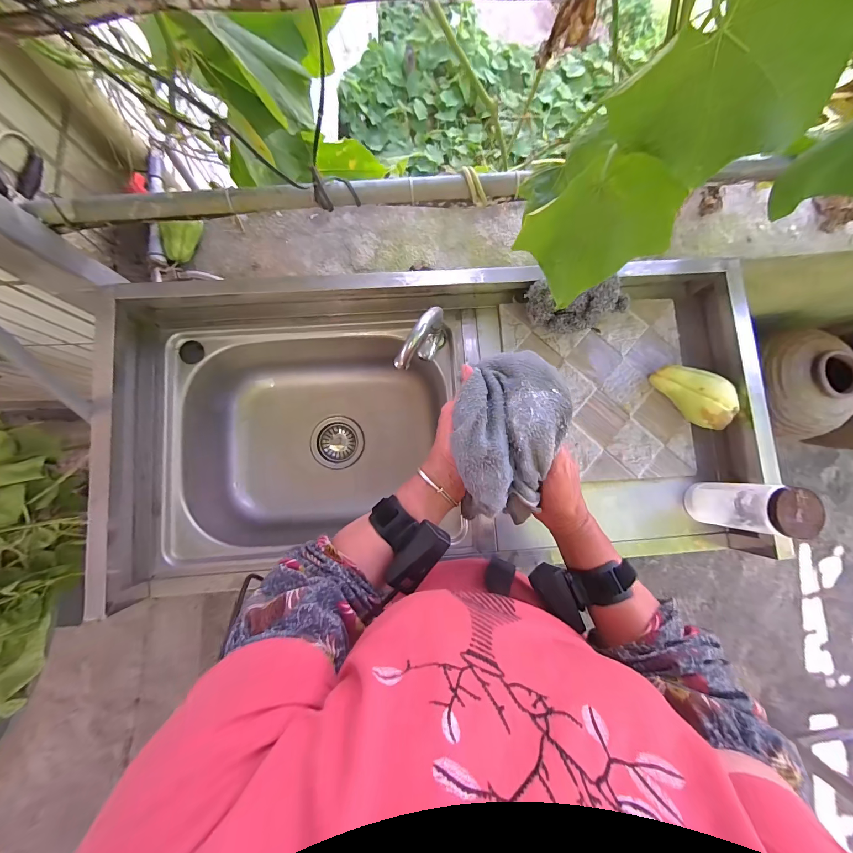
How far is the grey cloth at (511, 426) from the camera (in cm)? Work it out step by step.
Opposite edges: (516, 352), (516, 524)
Real size ≈ 17.3 cm
Size in the image = 524 − 352 = 172 px
Focal length ≈ 370 px
Depth = focal length × real size / size in the image = 370 × 17.3 / 172 = 37.2 cm
